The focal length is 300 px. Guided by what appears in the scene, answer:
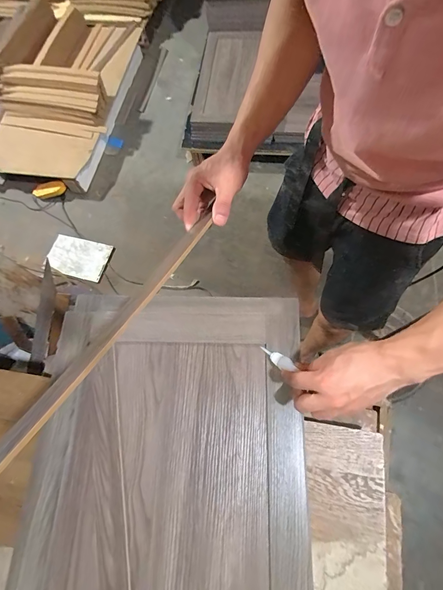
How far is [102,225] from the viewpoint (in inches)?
60.56

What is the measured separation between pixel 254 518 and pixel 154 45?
255.0 cm

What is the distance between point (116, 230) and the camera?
152.7cm

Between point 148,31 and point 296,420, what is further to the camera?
point 148,31

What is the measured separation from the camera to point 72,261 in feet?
4.764

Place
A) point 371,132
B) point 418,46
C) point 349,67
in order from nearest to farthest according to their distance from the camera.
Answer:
point 418,46 < point 349,67 < point 371,132

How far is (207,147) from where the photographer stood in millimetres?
1510

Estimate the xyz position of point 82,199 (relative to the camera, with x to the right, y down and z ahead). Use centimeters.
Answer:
(-74.6, -51.3, 161.2)

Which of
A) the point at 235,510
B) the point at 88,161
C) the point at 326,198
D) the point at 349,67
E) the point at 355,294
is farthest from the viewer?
the point at 88,161

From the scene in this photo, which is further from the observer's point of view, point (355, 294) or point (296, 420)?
point (355, 294)

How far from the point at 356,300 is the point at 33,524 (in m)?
0.681

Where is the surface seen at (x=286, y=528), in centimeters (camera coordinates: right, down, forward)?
(8.3, 29.9, 38.6)

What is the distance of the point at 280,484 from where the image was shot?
403mm

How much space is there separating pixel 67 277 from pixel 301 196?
45.69 inches

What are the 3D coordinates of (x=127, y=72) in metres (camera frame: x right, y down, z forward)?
(-0.569, -1.345, 1.821)

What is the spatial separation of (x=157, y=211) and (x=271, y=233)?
97.8 cm

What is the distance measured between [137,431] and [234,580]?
0.219 metres

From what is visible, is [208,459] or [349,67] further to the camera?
[208,459]

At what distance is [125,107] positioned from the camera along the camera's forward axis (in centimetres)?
180.4

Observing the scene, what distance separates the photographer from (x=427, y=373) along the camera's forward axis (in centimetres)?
32.9

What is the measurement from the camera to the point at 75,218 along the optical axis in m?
1.572

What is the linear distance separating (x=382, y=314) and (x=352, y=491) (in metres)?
0.368

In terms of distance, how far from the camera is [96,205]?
159.0cm
